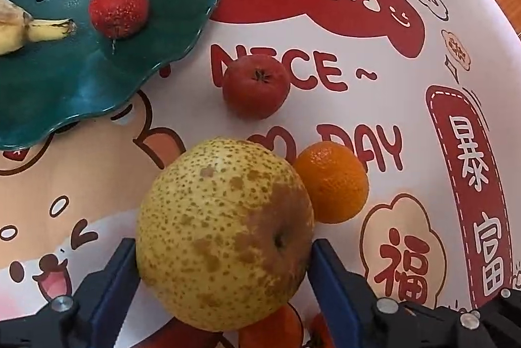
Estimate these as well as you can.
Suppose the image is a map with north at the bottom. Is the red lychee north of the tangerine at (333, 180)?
No.
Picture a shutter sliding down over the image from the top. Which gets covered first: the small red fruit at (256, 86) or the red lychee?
The red lychee.
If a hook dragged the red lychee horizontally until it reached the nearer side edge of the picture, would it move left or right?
Left.
